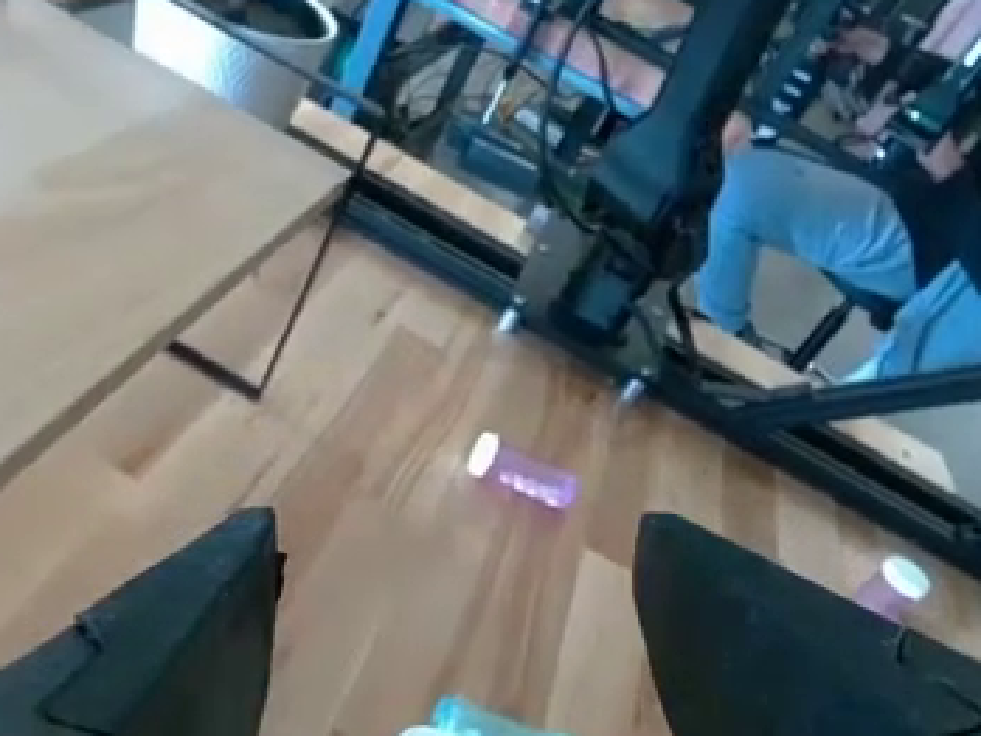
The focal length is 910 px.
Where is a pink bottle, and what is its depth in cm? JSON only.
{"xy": [518, 473], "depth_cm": 54.2}
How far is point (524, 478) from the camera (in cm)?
54.0
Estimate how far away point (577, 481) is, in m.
0.58
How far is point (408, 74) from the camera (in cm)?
244.0
